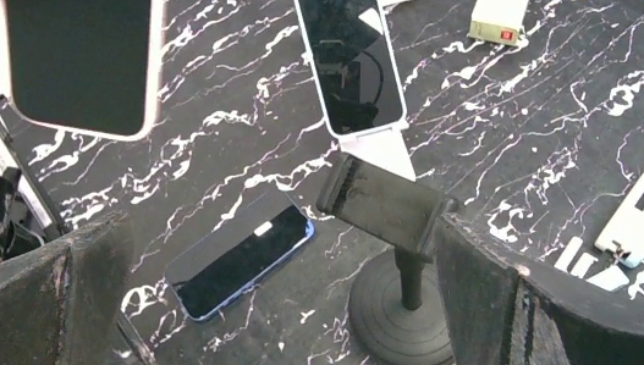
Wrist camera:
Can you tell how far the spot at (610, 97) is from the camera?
56.1cm
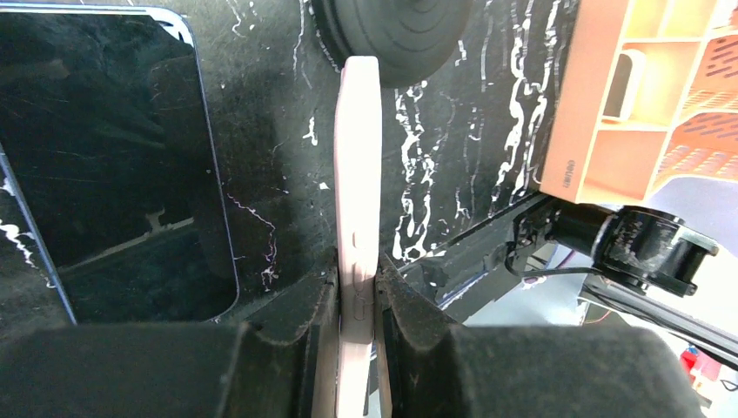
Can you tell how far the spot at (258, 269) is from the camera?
22.0cm
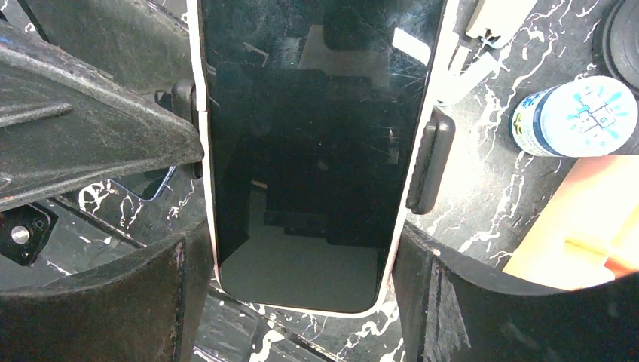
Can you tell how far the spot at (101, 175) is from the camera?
10.0cm
